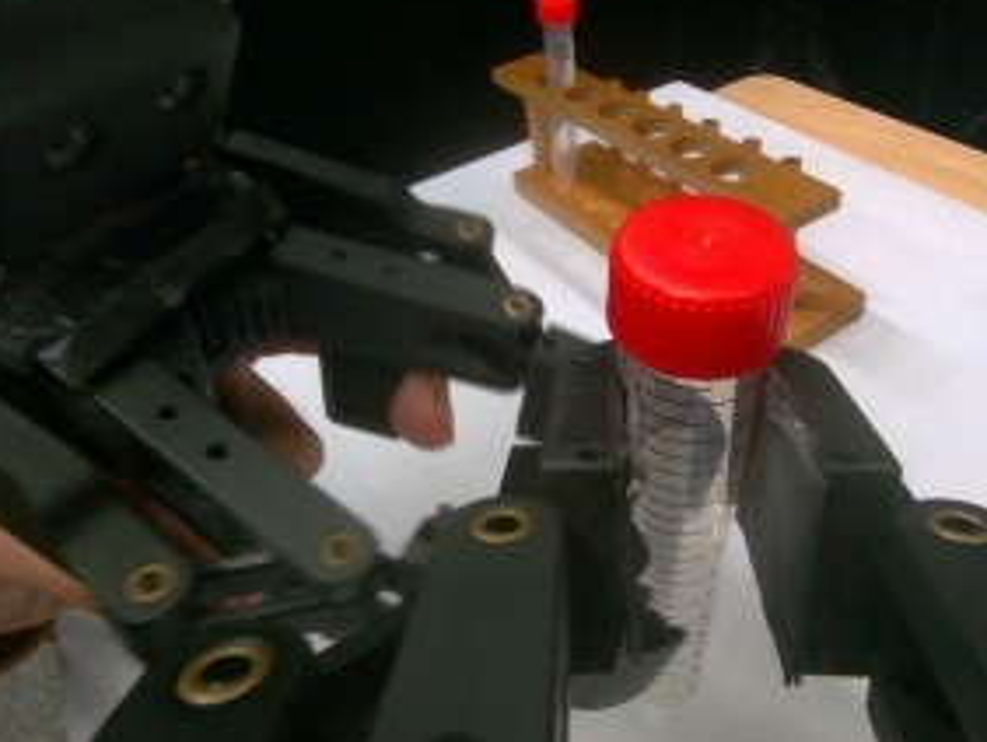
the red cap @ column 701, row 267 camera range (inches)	3
